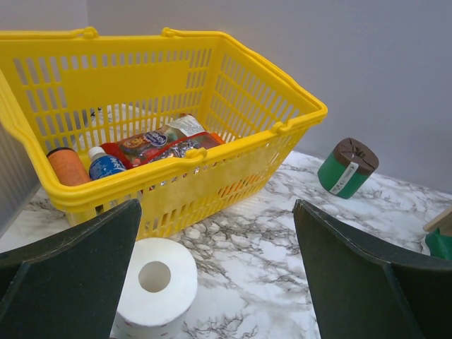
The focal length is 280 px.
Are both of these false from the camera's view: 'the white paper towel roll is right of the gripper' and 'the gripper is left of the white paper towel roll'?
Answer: yes
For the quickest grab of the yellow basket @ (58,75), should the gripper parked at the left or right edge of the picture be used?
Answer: left
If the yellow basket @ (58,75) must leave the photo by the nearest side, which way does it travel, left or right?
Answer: left
